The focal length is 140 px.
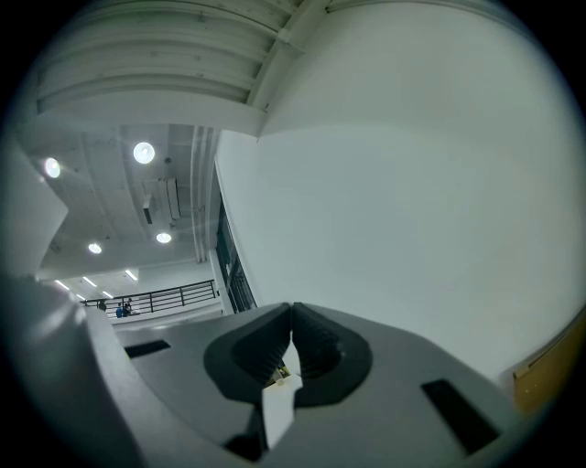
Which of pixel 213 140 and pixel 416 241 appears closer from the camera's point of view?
pixel 416 241

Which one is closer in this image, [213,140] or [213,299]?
[213,140]

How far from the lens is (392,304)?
371mm

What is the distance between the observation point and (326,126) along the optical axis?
509 mm

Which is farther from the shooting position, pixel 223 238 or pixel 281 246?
pixel 223 238

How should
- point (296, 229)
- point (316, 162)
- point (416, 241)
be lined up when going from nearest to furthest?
1. point (416, 241)
2. point (316, 162)
3. point (296, 229)

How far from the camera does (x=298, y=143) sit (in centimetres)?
65.4

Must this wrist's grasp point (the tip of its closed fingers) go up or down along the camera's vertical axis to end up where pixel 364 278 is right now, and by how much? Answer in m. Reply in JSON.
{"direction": "down", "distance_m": 0.110}

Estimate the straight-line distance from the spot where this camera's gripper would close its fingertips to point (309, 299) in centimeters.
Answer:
67.2

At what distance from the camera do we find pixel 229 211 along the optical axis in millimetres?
1902

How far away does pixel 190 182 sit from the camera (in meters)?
3.401

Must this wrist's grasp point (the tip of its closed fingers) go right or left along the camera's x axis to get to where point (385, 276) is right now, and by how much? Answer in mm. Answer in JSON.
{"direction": "right", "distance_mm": 317}

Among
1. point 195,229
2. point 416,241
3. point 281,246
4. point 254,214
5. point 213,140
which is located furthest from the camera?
point 195,229

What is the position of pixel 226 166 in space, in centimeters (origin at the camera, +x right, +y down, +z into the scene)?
(-107.0, -109.4, 199.4)

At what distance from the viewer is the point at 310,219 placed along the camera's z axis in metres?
0.644

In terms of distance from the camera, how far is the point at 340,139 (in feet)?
1.546

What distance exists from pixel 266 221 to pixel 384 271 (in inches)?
31.50

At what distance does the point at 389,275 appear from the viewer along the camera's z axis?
38.3 cm

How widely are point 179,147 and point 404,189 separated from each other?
546.1 centimetres

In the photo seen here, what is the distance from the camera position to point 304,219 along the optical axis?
2.223 feet

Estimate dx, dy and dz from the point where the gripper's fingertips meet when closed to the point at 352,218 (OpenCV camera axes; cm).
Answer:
(22.9, -11.0, 37.0)

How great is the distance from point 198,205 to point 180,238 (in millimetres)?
2533

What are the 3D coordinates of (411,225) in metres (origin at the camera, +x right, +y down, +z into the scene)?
(0.347, -0.024, 0.326)

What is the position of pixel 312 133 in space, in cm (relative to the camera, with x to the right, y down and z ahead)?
(9.8, -48.0, 57.1)

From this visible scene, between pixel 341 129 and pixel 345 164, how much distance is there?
161 millimetres

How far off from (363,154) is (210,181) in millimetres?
4346

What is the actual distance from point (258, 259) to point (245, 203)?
0.574 meters
